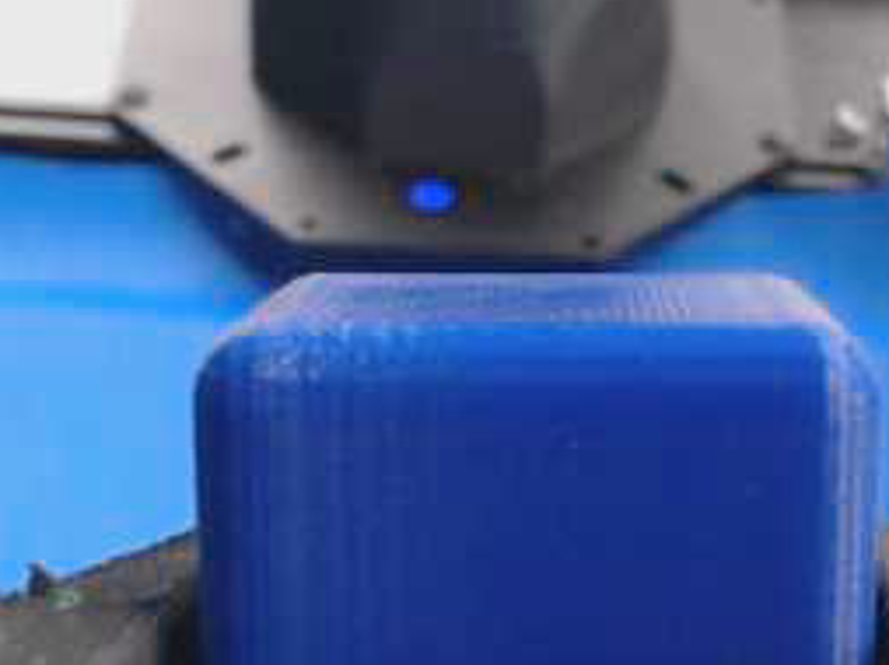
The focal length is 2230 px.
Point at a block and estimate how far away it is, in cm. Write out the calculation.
Position in the image: (530, 631)
Opposite edges: (197, 628), (876, 628)
Size in pixels = 876 − 197 = 679 px
Real size ≈ 4.2 cm
Distance = focal length × real size ÷ size in pixels = 2230 × 4.2 ÷ 679 = 13.8 cm
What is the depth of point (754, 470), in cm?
13.4
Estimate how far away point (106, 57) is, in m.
0.697
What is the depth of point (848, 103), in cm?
70.5
